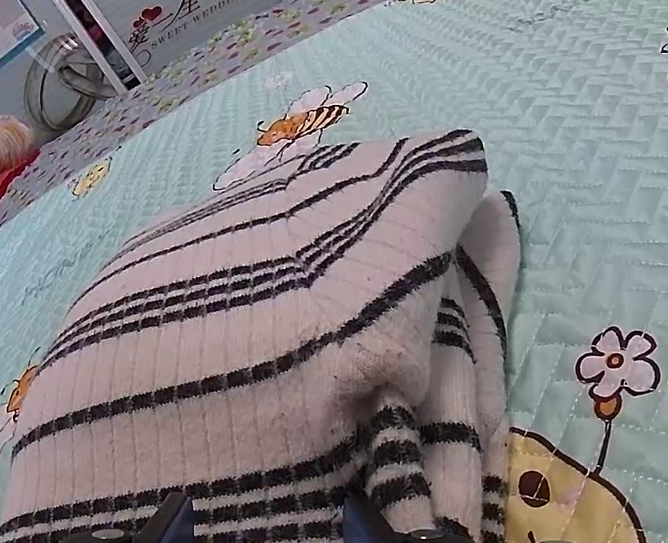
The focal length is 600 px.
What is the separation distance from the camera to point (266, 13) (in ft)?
4.411

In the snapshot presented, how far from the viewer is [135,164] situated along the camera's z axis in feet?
2.526

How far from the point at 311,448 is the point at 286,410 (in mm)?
13

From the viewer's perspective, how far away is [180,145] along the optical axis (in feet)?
2.349

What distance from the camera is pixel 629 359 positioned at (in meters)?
0.184

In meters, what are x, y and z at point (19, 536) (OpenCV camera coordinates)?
(-0.109, 0.089, 0.171)

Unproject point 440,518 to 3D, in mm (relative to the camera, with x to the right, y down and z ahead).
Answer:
(27, 60, 136)

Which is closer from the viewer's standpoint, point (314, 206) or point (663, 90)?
point (314, 206)

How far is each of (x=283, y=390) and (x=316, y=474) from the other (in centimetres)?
2.6

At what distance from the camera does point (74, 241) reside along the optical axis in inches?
24.84

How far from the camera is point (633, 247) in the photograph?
0.738ft

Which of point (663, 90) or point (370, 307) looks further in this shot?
point (663, 90)

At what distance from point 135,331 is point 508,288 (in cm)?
14.4

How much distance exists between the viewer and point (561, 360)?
0.654 ft

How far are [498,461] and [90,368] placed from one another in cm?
14.6

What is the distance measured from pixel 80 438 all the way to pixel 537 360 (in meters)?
0.163

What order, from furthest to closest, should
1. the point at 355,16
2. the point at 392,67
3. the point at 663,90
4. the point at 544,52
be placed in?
the point at 355,16 → the point at 392,67 → the point at 544,52 → the point at 663,90

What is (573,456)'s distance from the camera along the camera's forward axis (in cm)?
16.8

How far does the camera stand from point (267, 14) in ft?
4.350

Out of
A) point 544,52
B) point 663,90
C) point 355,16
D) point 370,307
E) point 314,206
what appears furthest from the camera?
point 355,16

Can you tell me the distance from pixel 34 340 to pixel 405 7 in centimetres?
62.0

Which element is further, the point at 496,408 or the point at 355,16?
the point at 355,16

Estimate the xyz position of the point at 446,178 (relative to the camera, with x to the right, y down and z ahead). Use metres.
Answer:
(0.041, -0.034, 0.215)
